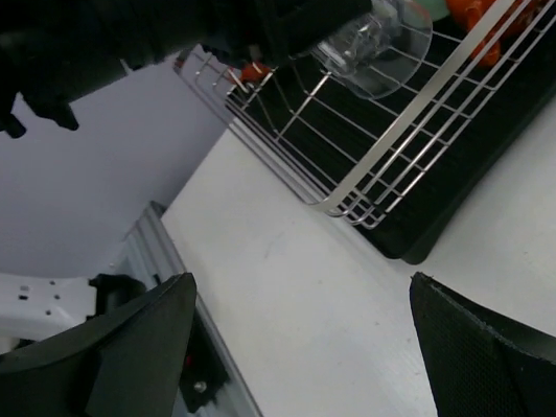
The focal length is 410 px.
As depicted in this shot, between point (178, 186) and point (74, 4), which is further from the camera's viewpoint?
point (178, 186)

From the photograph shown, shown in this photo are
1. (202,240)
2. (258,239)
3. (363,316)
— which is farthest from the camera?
(202,240)

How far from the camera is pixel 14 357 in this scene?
7.7 cm

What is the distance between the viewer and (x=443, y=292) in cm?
11.6

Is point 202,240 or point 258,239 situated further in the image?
point 202,240

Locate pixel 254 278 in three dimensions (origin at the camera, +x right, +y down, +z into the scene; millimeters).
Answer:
(-30, 90, 527)

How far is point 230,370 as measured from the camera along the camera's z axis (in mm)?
488

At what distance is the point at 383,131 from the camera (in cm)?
41.3

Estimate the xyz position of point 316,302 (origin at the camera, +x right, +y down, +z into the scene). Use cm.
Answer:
(4.2, 10.4, 44.9)

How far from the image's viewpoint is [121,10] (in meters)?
0.214

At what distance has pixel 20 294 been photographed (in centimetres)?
41.4

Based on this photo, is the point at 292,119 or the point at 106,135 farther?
the point at 106,135

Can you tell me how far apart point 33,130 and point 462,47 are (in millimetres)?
590

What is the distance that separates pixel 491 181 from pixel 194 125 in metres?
0.509

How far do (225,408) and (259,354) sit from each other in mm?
75

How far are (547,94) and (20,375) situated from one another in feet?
1.266

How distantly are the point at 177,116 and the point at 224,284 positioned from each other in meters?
0.311

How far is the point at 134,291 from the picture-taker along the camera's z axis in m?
0.493

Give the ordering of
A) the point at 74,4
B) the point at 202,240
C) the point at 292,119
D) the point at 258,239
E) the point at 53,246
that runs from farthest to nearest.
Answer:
the point at 53,246 > the point at 202,240 > the point at 258,239 > the point at 292,119 > the point at 74,4

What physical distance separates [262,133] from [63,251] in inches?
17.77

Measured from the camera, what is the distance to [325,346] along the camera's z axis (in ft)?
1.374

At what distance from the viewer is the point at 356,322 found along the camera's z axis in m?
0.406

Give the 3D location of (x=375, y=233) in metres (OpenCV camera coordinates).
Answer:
(0.091, 0.023, 0.379)
